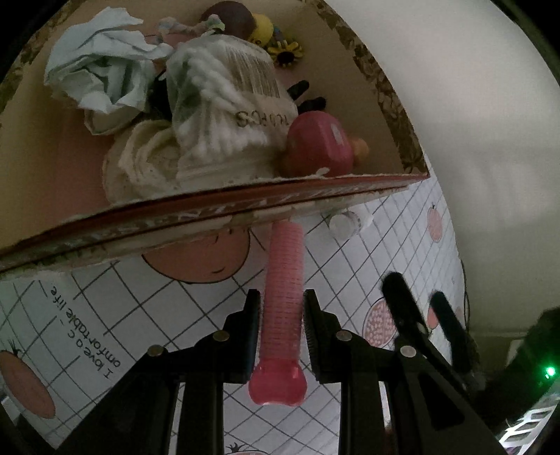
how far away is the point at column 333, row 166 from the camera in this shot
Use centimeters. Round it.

It's about 9 centimeters away.

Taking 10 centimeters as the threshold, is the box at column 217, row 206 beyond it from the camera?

No.

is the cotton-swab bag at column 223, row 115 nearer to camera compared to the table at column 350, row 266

Yes.

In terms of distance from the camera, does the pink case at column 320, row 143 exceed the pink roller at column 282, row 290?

No.

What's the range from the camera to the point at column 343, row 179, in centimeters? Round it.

7 centimeters.

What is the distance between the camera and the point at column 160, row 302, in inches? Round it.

I'd estimate 4 inches.

